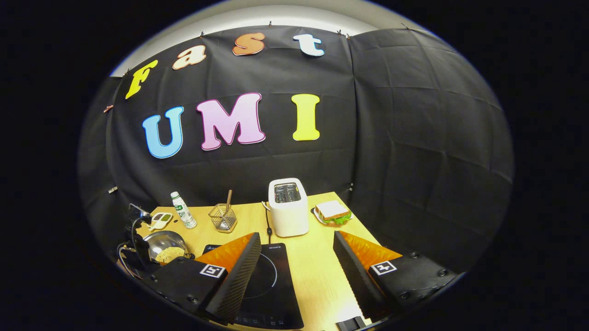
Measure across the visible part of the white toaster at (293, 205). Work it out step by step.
Real span ~ 11.8 cm
Edge pixels: (270, 209), (307, 204)
Span in the image = sqrt((307 - 270)**2 + (209 - 204)**2) = 37 px
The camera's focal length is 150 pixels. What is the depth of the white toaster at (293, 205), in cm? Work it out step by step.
Distance from the camera = focal length * real span / span in the image = 150 * 11.8 / 37 = 47.8 cm
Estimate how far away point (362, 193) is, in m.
0.959
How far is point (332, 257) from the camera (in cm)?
36.3
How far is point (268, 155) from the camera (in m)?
0.840
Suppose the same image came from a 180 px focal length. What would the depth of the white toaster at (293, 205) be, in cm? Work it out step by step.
Distance from the camera = focal length * real span / span in the image = 180 * 11.8 / 37 = 57.4 cm
